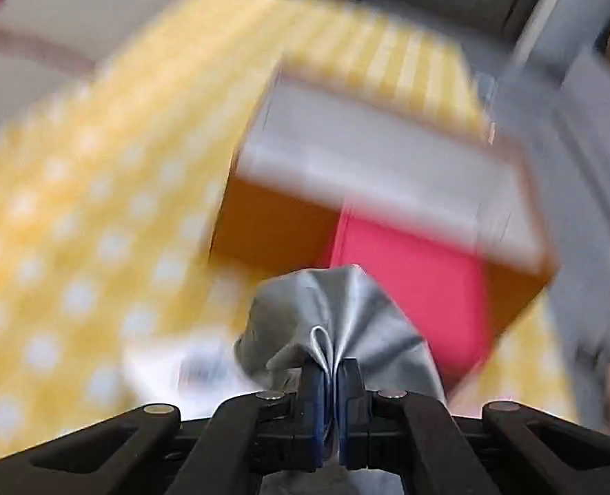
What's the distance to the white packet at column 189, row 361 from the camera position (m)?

0.343 meters.

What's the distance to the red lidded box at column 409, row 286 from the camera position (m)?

0.337 meters.

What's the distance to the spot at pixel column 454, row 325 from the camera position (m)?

0.323 meters.

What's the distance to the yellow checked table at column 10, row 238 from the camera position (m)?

0.396 meters.

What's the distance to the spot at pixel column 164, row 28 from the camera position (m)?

0.748 meters.

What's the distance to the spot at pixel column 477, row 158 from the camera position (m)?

0.556 meters.

